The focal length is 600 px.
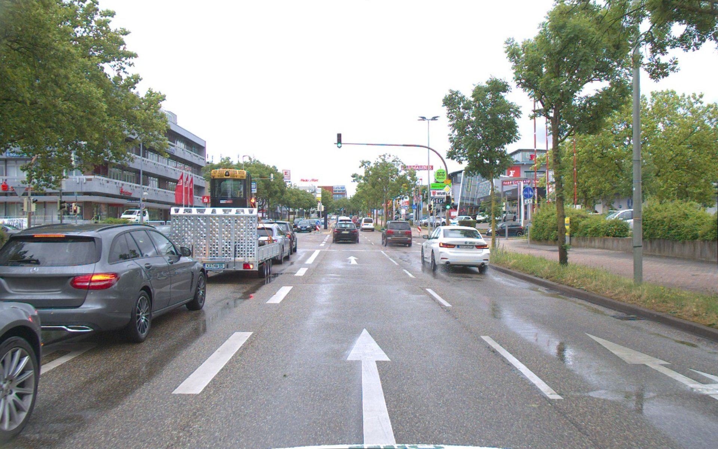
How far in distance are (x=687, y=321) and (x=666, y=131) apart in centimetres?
4286

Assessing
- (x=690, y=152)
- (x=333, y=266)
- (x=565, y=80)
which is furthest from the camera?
(x=690, y=152)

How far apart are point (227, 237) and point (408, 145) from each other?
23411 millimetres

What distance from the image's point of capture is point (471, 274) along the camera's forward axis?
61.8ft

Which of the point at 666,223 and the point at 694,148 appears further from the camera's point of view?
the point at 694,148

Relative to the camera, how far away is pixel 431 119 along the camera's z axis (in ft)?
179

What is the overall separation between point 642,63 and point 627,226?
17861mm

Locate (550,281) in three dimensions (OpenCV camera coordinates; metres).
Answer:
(4.80, 1.49, 15.62)

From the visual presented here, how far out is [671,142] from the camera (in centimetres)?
4542

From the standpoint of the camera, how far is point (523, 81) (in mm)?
16393

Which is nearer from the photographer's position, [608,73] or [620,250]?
[608,73]

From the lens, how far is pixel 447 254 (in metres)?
18.7

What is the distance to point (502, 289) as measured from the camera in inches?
573

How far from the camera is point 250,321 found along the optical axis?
9.31 meters

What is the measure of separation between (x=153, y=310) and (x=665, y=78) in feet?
33.0

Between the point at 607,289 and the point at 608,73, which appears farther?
the point at 608,73

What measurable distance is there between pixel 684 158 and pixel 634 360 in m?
48.2

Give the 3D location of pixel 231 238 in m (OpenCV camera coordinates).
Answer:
(-3.25, 0.40, 14.71)

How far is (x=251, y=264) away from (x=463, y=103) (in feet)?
47.0

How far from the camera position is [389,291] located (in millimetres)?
13580

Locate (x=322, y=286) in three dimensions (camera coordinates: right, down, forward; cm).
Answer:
(-101, 149, 1445)

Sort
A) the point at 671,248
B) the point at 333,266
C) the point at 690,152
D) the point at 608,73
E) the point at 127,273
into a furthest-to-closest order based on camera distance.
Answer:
the point at 690,152 > the point at 671,248 > the point at 333,266 > the point at 608,73 > the point at 127,273

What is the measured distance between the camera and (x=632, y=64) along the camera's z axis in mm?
11633
